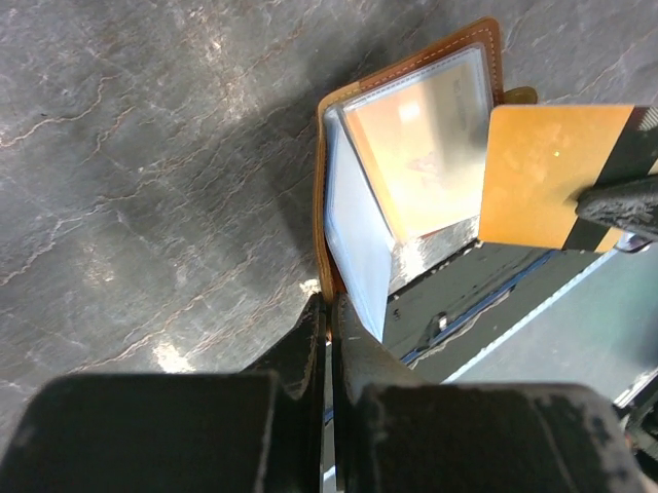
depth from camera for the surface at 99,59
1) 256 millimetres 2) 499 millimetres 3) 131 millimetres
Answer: 3)
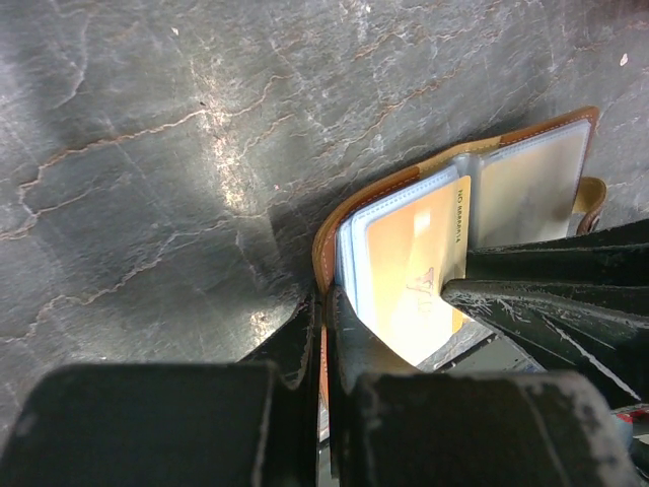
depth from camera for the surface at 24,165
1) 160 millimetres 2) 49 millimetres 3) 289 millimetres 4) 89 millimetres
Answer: 4)
